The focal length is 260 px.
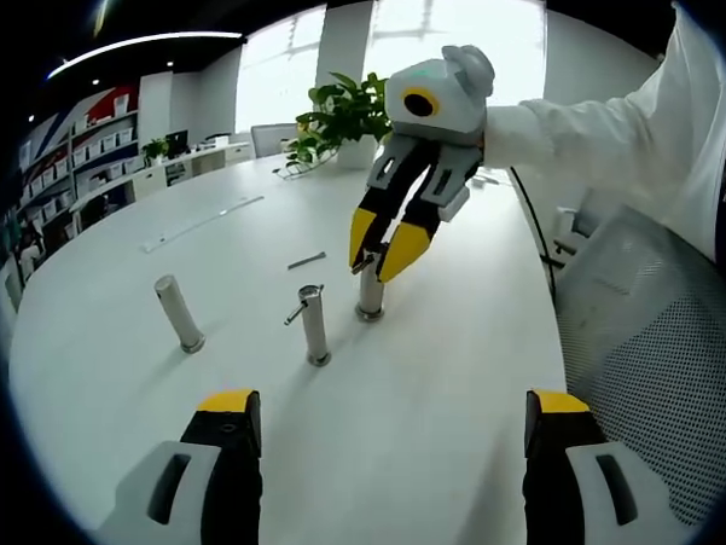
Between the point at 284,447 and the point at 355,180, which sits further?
the point at 355,180

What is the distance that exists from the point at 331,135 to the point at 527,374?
31.95 inches

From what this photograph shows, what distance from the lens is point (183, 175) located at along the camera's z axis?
3190mm

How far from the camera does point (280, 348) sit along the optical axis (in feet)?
0.622

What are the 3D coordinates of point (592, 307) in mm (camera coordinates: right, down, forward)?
(255, 36, 199)

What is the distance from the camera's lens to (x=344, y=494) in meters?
0.100

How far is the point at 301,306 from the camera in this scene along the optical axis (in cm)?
14.5

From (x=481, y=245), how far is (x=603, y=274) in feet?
0.666

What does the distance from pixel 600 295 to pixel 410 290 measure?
22.6 cm

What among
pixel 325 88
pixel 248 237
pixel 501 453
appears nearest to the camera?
pixel 501 453

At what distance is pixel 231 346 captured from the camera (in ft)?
0.610

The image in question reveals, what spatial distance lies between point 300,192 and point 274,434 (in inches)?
20.57

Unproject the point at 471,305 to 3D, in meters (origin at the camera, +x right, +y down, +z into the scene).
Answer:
(0.113, 0.033, 0.248)

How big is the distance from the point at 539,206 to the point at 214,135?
4.313 metres

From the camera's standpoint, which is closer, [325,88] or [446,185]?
[446,185]

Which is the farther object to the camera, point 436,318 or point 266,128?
point 266,128

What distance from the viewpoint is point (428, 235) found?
0.176 m

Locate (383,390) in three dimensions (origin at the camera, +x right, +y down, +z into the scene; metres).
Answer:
(0.013, 0.081, 0.163)

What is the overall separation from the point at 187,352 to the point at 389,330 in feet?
0.587

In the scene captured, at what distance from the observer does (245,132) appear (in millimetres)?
3275

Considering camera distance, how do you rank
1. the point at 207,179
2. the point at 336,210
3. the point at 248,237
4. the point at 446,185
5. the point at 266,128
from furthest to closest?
the point at 266,128
the point at 207,179
the point at 336,210
the point at 248,237
the point at 446,185

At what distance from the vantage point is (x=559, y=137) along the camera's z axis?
17.9 cm

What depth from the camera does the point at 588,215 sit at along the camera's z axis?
1.296 meters
